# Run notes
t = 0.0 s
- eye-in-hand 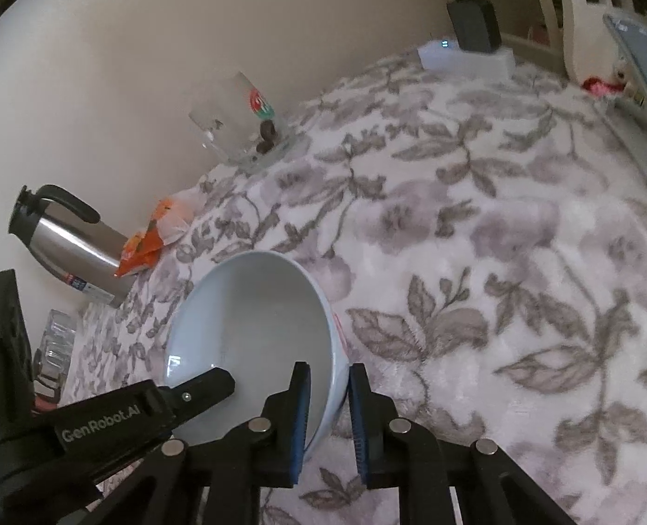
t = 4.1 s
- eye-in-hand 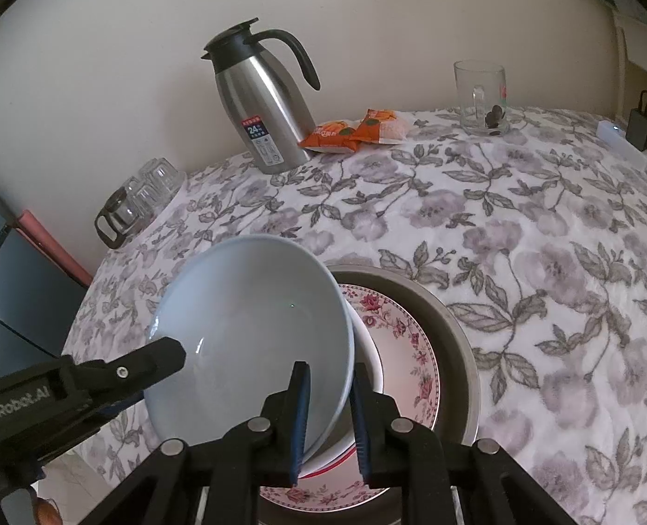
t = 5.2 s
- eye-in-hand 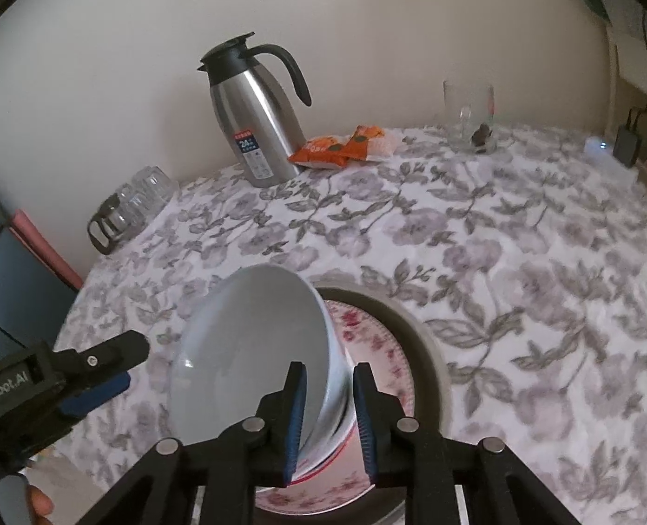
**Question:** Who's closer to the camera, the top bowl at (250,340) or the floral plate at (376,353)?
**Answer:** top bowl

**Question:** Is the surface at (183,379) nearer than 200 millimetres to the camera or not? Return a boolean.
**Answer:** true

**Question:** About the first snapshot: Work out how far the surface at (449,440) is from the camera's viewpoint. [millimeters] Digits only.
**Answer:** 113

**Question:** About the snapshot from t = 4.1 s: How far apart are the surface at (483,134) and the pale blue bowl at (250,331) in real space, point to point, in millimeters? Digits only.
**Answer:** 433

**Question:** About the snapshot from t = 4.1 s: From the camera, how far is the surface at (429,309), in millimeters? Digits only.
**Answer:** 204

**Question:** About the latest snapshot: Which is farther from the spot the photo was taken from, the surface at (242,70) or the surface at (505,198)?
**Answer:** surface at (242,70)

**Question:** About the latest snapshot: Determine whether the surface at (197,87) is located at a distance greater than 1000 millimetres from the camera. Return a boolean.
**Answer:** false

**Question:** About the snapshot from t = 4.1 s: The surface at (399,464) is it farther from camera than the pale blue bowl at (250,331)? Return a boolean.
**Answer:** false

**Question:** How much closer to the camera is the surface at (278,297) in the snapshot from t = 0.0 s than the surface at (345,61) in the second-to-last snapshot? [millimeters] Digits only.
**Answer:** 308

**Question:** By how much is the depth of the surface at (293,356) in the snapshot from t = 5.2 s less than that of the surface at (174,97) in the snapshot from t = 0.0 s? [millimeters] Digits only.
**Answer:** 220

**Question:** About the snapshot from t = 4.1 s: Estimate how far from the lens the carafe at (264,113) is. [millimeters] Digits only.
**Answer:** 401

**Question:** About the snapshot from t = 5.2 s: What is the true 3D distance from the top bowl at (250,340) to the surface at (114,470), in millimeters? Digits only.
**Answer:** 321

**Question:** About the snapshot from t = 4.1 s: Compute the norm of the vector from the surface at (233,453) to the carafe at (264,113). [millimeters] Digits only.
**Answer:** 452

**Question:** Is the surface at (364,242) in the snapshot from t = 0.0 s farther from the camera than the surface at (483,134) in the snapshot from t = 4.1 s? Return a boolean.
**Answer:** false

